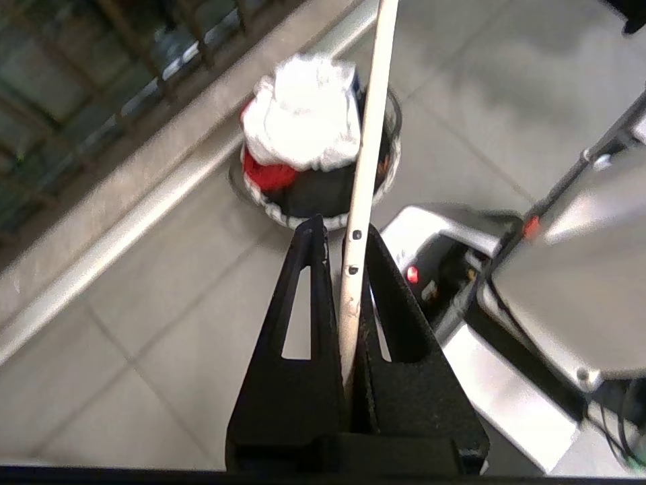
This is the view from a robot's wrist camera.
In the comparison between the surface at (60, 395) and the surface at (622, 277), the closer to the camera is the surface at (622, 277).
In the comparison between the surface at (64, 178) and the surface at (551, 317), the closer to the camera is the surface at (551, 317).
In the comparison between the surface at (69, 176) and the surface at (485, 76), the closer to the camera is the surface at (69, 176).
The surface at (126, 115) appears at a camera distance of 100.5 centimetres.
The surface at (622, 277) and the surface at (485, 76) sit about 129.3 centimetres from each other.
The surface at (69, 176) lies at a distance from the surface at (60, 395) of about 68.8 centimetres.
